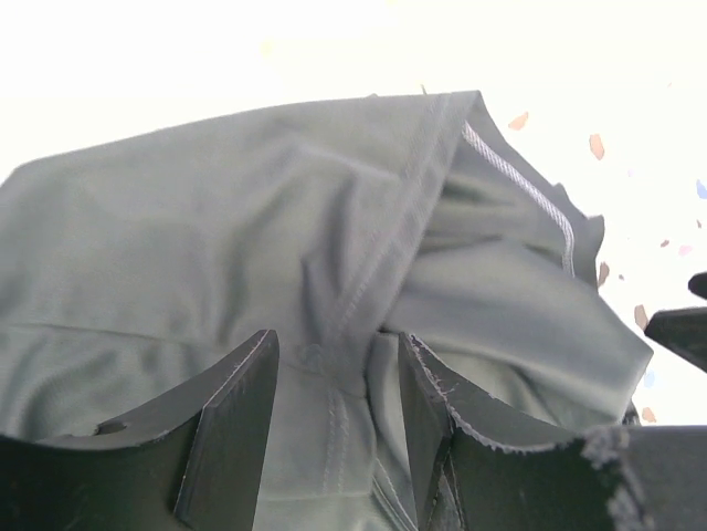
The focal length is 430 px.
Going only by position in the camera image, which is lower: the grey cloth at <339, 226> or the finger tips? In the camera image, the finger tips appear lower than the grey cloth at <339, 226>.
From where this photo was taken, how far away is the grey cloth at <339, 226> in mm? The camera is 206 millimetres from the grey cloth at <339, 226>.
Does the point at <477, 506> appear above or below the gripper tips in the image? The point at <477, 506> appears below the gripper tips in the image.
